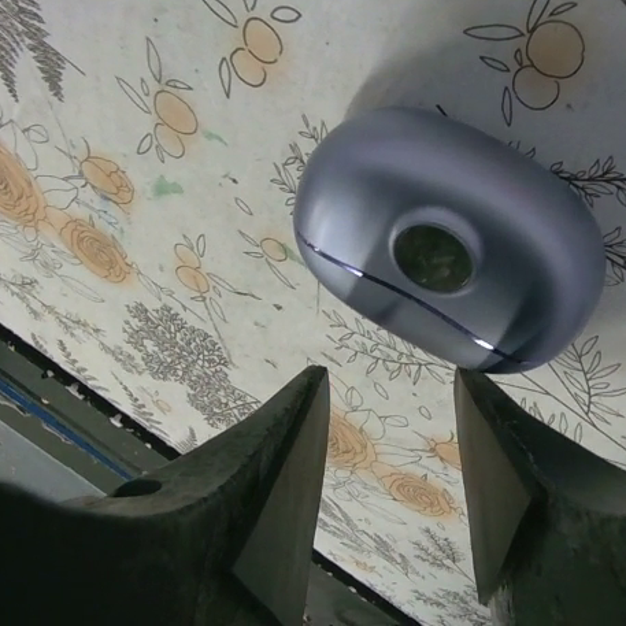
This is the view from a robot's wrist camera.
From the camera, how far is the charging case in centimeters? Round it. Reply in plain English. That's 10 cm.
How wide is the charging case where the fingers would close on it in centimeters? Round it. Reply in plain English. It measures about 6 cm.
